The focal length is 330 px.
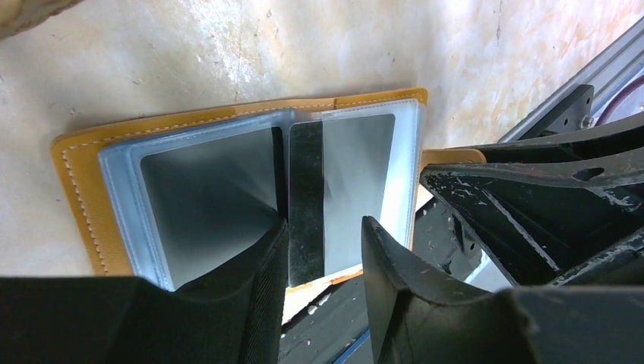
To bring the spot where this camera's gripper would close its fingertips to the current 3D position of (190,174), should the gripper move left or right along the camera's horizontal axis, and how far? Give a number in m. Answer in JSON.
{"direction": "left", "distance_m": 0.050}

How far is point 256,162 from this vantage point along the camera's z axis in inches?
5.21

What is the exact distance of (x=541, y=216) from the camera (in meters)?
0.145

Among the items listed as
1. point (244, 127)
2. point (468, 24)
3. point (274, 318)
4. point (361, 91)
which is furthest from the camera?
point (468, 24)

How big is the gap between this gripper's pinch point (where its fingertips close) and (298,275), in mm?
33

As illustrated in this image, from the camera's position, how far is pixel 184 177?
0.118 m

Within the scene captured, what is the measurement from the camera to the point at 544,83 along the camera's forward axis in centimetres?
26.8

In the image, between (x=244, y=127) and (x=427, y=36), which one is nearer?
(x=244, y=127)

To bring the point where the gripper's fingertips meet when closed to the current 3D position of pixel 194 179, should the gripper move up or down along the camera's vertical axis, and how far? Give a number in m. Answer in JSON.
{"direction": "up", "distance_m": 0.020}

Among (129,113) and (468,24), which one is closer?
(129,113)

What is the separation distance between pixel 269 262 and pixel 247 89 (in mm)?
69

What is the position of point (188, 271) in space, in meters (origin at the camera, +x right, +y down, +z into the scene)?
(-0.056, 0.036, 0.132)

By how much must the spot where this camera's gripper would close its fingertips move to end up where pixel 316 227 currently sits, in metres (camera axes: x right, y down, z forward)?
(-0.005, 0.002, 0.007)

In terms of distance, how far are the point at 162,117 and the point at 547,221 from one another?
162 millimetres

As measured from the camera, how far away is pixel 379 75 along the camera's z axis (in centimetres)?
16.3

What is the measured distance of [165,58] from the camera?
4.23 inches

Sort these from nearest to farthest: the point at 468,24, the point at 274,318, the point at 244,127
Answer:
the point at 274,318 → the point at 244,127 → the point at 468,24

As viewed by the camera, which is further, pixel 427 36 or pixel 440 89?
pixel 440 89

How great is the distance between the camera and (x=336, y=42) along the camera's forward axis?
142mm

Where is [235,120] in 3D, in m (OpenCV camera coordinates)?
(-0.035, -0.023, 0.125)

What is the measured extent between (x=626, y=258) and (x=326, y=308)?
0.490 feet

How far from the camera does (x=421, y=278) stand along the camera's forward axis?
8.0 cm

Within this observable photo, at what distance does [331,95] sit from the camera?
0.151 m

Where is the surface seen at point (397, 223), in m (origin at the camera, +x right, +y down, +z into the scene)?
(0.039, 0.023, 0.183)

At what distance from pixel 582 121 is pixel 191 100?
0.361 meters

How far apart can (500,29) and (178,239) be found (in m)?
0.220

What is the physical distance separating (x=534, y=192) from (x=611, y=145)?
37 mm
